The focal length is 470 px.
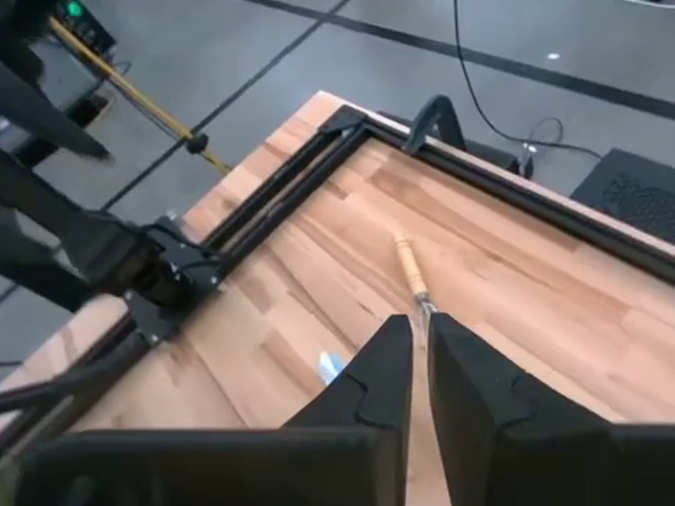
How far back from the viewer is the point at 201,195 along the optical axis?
236.8 centimetres

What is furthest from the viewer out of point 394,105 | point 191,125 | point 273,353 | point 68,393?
point 191,125

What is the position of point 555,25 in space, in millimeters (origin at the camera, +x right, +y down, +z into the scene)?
(960, -1003, 1953)

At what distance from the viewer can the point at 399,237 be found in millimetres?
570

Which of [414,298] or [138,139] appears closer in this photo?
[414,298]

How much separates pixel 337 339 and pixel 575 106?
1.575m

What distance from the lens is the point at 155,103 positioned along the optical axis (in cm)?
315.6

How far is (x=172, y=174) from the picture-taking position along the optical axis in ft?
8.458

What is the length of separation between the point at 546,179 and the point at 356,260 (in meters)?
1.213

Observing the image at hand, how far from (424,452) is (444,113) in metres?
0.435

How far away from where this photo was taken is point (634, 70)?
5.362ft

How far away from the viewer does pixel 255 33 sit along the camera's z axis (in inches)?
123.68

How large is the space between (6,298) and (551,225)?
286.7cm

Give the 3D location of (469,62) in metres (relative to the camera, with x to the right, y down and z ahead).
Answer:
(0.603, -0.867, 2.060)

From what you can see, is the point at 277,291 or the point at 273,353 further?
the point at 277,291

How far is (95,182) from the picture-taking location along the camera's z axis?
112.76 inches

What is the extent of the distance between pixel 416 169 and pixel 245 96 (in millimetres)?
2324

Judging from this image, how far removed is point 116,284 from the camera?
567 mm

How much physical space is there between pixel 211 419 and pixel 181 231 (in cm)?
29.3

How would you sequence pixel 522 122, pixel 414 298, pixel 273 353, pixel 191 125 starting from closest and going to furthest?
pixel 414 298 < pixel 273 353 < pixel 522 122 < pixel 191 125

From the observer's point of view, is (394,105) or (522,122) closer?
(522,122)

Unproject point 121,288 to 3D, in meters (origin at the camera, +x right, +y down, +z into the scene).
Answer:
(-0.257, 0.043, 0.576)

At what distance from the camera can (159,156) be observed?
8.931 ft
